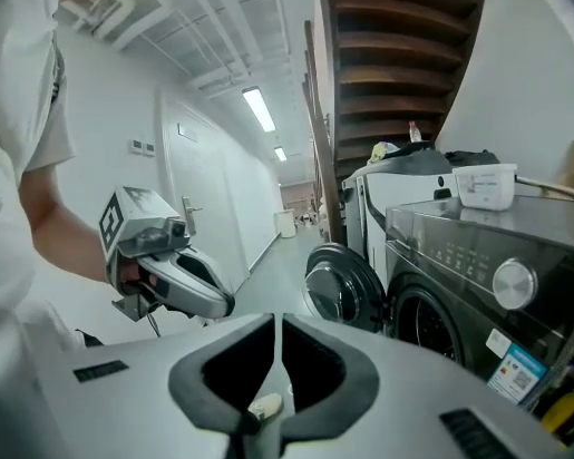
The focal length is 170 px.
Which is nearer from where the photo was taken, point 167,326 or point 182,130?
point 167,326

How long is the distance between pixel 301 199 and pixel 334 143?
3.032m

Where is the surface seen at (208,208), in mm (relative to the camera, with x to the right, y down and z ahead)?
(-804, -218, 1638)

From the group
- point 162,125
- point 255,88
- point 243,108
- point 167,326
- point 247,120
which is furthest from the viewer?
point 247,120

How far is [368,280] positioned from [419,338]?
32.5cm

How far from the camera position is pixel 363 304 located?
2.027 ft

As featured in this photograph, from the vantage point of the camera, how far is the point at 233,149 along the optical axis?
250.7 centimetres

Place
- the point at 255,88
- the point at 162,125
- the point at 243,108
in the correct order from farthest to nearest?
the point at 243,108
the point at 255,88
the point at 162,125

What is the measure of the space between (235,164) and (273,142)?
1.870 metres

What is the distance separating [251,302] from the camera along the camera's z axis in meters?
1.661

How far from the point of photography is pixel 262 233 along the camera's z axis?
3293 mm

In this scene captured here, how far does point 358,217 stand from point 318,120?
4.489 feet

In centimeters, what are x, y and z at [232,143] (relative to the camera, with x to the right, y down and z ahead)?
(-87.1, -140.0, 248.3)

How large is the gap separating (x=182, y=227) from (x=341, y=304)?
646 millimetres

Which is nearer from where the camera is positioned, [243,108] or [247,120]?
[243,108]

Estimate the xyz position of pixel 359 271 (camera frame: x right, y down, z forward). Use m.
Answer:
(0.288, 0.164, 0.629)

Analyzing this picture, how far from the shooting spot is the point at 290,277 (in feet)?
7.063

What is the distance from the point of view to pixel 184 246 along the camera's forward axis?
0.202 meters

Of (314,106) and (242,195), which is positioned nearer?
(314,106)

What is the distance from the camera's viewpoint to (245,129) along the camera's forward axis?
3136 millimetres

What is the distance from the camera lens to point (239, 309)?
156.0 cm

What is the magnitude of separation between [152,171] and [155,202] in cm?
115.6

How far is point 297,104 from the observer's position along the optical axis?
252.8cm
